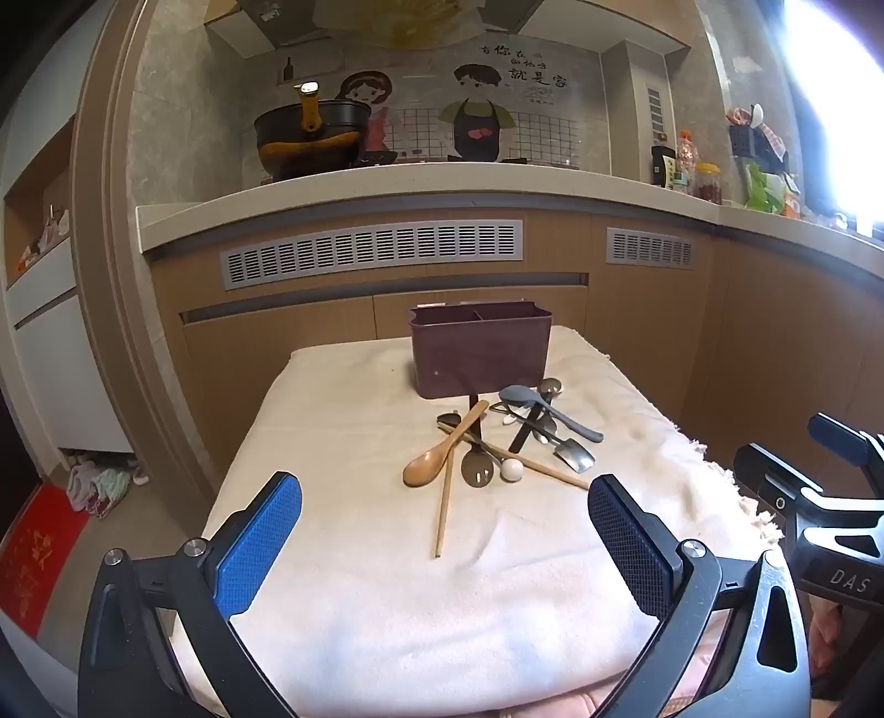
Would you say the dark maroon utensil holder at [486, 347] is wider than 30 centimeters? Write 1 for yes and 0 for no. 0
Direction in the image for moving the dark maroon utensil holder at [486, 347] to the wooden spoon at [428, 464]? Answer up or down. Down
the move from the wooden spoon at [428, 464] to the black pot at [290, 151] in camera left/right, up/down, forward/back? Left 33.7 centimeters, up 60.0 centimeters and forward 27.8 centimeters
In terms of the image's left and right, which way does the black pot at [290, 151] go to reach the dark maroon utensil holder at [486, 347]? Right
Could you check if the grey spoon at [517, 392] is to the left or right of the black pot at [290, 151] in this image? Right
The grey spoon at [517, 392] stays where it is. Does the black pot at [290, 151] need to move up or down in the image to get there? Down
